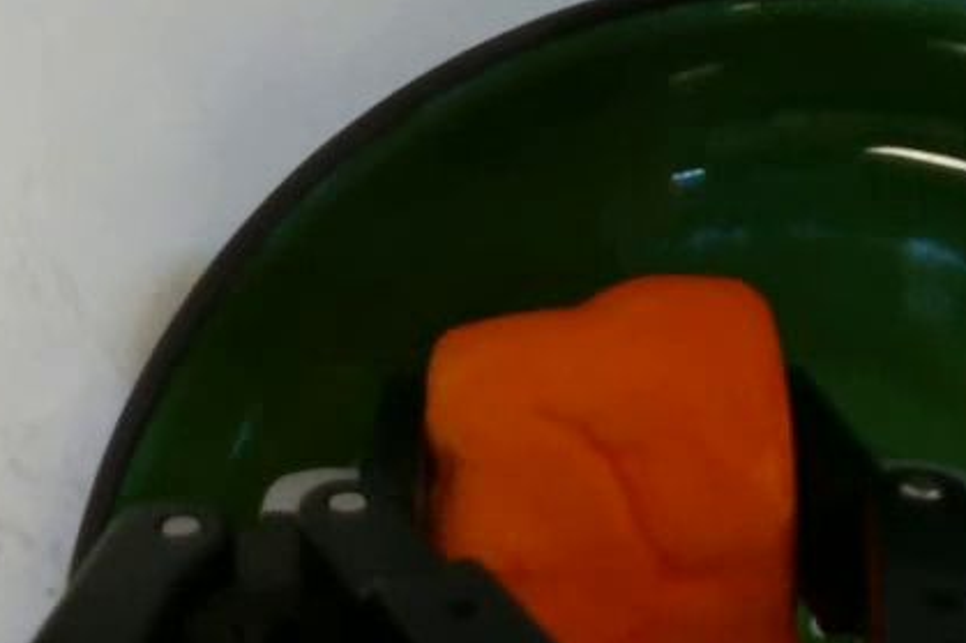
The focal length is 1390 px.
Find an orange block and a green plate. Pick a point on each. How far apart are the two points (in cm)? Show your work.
Orange block: pixel (609, 432), depth ≈ 15.9 cm
Green plate: pixel (840, 137), depth ≈ 22.4 cm
Gap across the image ≈ 6.1 cm
Depth gap = 22.4 - 15.9 = 6.5 cm
Total distance = √(gap across the image² + depth gap²) = √(6.1² + 6.5²) = 8.9 cm
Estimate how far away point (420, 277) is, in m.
0.228
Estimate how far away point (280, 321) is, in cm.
22.3
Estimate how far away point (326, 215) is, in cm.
22.0
